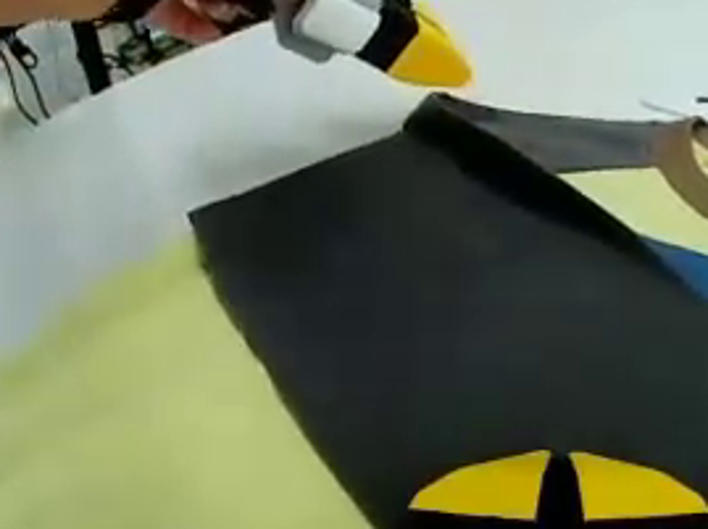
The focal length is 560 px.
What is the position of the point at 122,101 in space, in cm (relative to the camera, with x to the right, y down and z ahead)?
(-21.4, -13.2, 45.2)

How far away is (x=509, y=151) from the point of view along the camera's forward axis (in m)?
0.213

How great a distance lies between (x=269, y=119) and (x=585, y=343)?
0.247 m

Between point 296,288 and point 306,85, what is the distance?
8.73 inches

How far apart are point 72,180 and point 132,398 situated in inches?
8.87

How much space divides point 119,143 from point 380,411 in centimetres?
31.0

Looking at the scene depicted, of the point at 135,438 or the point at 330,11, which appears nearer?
the point at 135,438

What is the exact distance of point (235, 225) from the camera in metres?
0.222

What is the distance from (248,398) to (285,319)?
2.9 centimetres

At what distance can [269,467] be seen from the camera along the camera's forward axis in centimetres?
13.8

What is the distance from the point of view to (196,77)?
1.479 feet

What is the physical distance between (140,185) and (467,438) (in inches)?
9.52

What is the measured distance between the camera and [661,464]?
10.5 cm

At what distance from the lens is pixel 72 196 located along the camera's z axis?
314mm

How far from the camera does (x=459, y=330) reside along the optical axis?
0.155 m

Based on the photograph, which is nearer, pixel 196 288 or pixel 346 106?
pixel 196 288

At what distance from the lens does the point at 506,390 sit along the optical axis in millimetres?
135

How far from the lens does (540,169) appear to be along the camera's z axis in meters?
0.199

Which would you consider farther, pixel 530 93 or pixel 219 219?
pixel 530 93

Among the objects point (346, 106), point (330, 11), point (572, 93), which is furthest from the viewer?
point (346, 106)

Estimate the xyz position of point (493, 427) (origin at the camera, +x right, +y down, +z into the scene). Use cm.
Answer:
(3.2, 4.0, 12.7)

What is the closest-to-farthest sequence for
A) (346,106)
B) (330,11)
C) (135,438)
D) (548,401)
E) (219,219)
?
1. (548,401)
2. (135,438)
3. (330,11)
4. (219,219)
5. (346,106)

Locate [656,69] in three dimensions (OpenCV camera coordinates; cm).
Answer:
(17.9, -11.9, 28.5)
